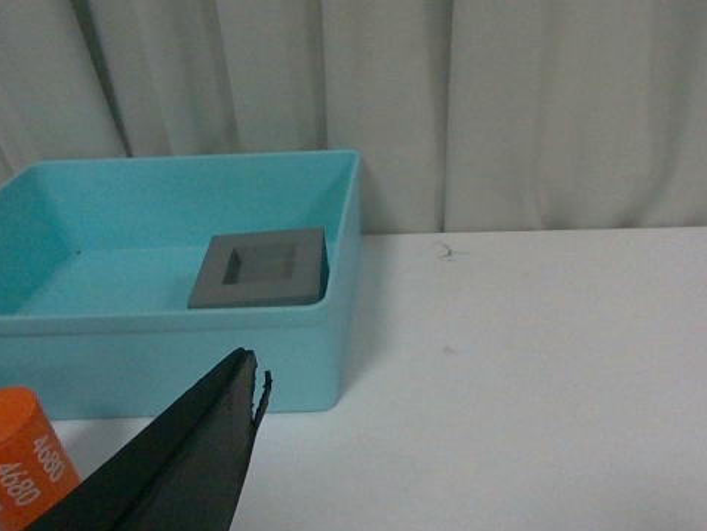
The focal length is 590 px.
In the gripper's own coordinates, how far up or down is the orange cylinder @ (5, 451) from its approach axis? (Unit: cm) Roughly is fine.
The up/down move of the end effector in its own frame that lines it up with the orange cylinder @ (5, 451) is 19 cm down.
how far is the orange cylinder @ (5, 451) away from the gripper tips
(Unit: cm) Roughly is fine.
Approximately 33 cm.
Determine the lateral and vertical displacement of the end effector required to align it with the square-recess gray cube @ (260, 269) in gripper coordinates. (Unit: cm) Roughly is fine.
Move the gripper 13 cm left and 19 cm down.
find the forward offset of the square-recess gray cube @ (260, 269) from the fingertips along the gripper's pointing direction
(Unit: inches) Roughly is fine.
About 12 in, forward only.
